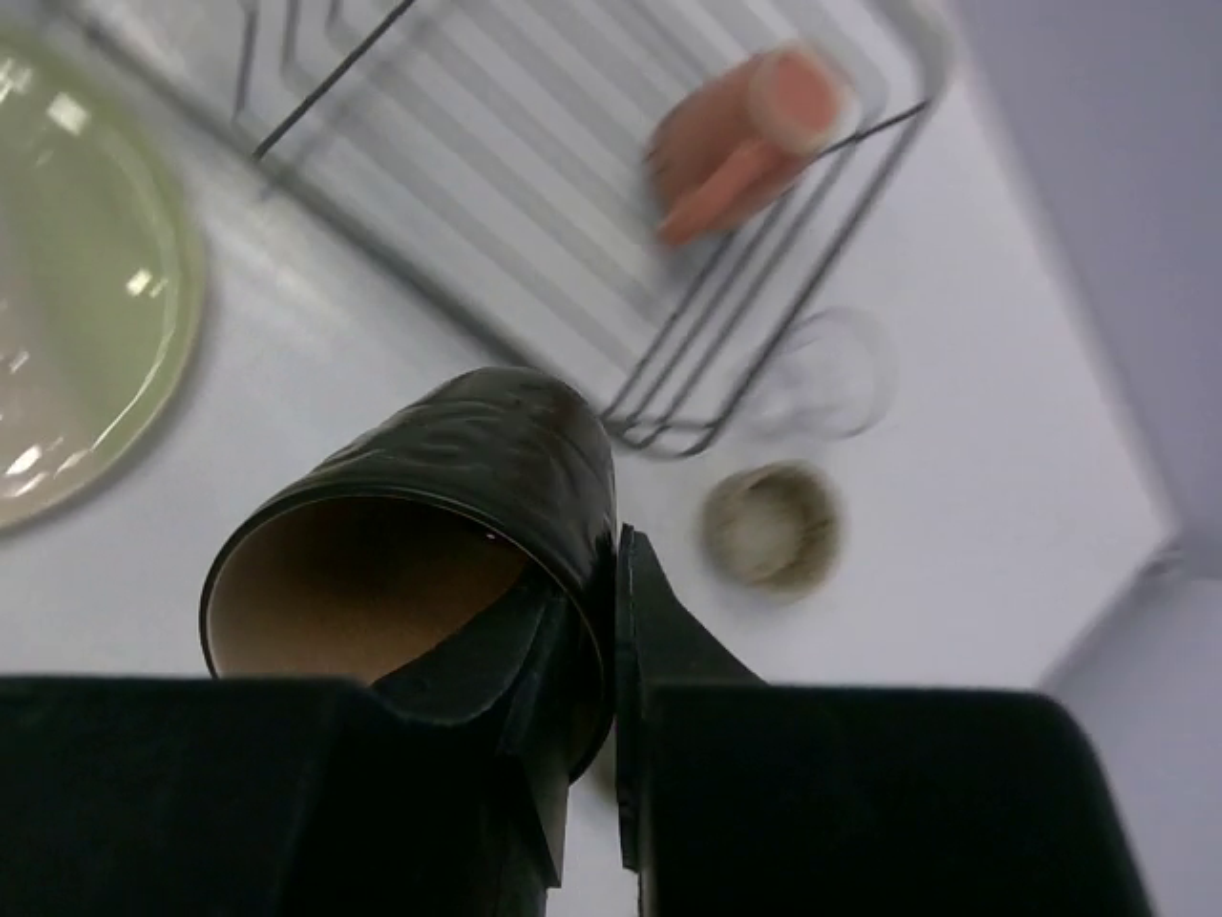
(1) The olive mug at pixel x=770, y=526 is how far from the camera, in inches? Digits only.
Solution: 15.9
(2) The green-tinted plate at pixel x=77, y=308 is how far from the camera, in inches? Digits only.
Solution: 11.5
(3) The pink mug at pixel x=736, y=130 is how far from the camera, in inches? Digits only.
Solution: 12.7
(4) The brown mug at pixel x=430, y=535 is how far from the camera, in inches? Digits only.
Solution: 6.4
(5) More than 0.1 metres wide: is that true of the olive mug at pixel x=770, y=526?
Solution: no
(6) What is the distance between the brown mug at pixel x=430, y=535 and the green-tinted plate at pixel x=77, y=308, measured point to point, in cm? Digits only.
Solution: 23.0
